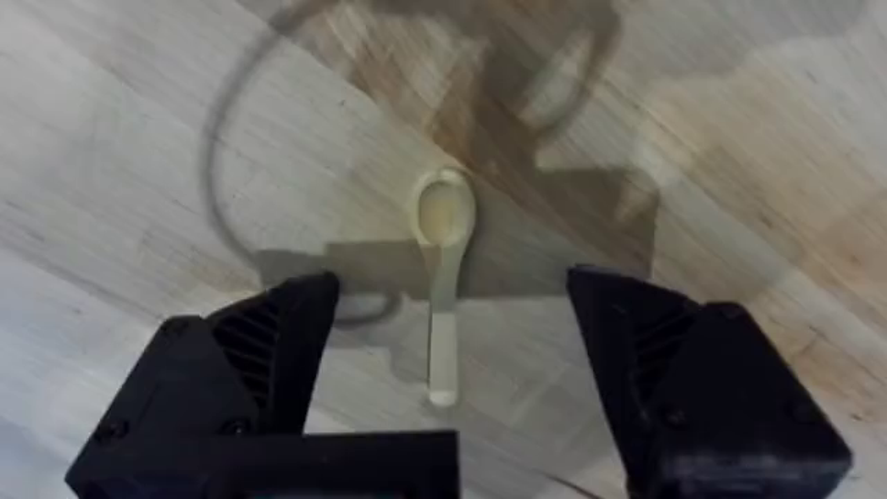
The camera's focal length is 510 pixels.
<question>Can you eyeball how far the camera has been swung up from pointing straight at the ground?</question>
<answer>26°</answer>
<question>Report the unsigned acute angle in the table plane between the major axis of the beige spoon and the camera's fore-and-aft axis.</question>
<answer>0°</answer>
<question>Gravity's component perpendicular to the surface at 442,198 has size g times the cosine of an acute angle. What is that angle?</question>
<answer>11°</answer>
